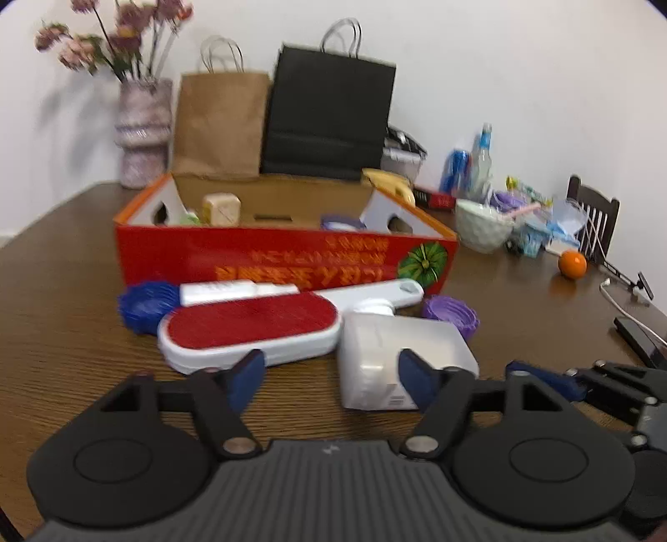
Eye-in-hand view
Question: Under 10 centimetres from the camera, the red cardboard box @ (259,260)? Reply YES or NO.
Answer: NO

Question: Under 41 centimetres from the camera, the black bag @ (329,112)? Reply YES or NO.
Answer: NO

Question: Under 10 centimetres from the camera, the spot at (165,296)? Reply YES or NO.
Answer: NO

Question: Under 30 centimetres from the camera, the white bowl @ (484,225)? Reply YES or NO.
Answer: NO

Question: Under 70 centimetres from the camera, the beige block @ (221,208)? Reply YES or NO.
Answer: YES

Question: Under 50 centimetres from the camera, the blue ridged lid @ (146,304)? Reply YES or NO.
Answer: YES

